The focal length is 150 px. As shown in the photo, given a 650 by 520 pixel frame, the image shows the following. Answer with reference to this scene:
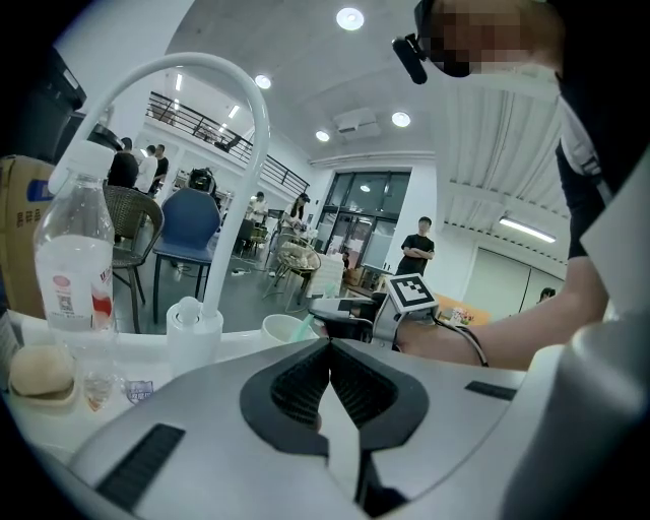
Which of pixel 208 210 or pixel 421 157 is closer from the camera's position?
pixel 208 210

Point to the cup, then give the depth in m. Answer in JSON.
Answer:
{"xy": [279, 327], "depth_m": 0.238}

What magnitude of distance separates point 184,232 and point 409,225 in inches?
188.11

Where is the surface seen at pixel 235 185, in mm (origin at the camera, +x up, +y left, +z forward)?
(2792, 3331, 4798)

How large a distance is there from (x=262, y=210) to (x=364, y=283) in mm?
3495

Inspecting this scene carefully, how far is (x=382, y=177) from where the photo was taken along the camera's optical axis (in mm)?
5243

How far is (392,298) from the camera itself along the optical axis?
19.5 centimetres

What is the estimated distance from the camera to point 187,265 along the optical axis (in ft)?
5.029

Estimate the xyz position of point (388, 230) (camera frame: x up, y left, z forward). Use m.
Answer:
(1.044, -2.068, 4.827)

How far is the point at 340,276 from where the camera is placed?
2.137 metres

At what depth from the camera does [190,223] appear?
0.861 m

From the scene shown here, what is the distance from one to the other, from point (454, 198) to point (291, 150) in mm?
6380

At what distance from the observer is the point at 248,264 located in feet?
8.771

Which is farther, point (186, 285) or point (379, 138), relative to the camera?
point (379, 138)

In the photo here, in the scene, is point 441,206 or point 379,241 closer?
point 441,206

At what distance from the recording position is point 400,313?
0.577 ft

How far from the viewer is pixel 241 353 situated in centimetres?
20.9

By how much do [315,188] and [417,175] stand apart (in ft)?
13.803
